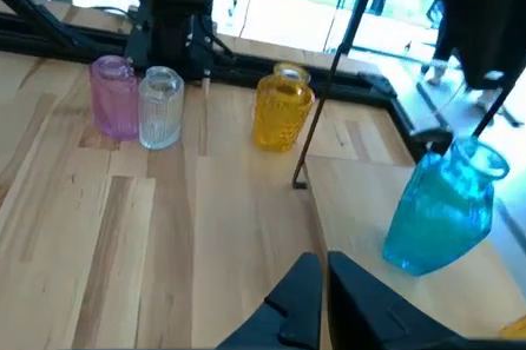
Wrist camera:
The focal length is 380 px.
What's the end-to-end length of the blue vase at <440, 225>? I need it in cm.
13.1 centimeters
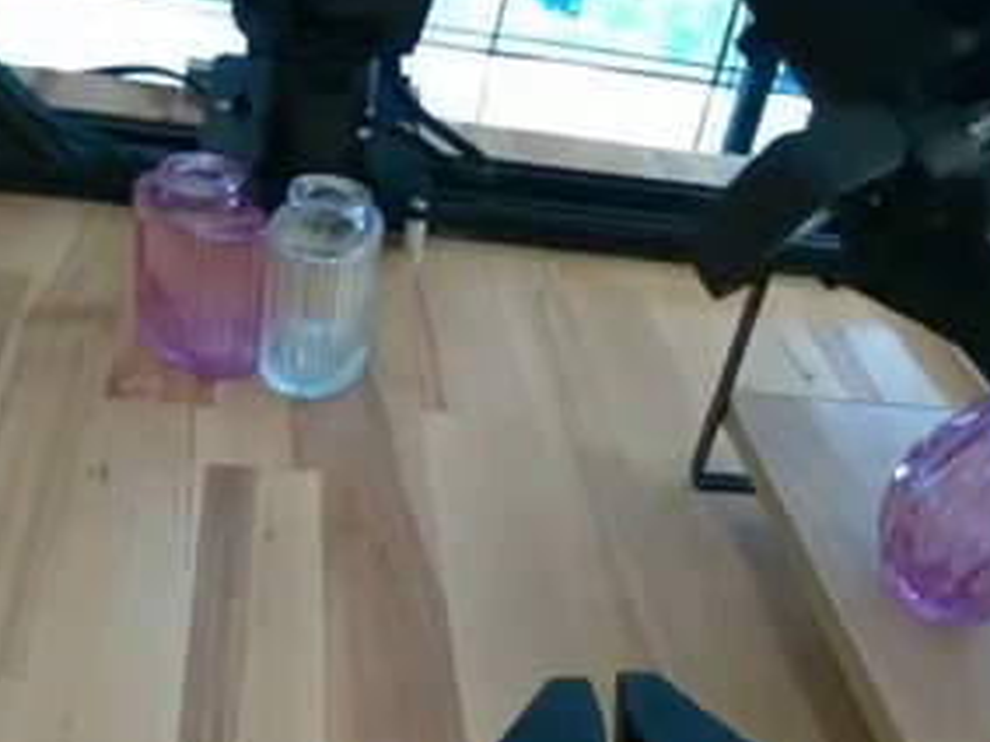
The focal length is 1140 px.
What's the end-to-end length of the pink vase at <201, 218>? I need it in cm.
8.9 centimeters
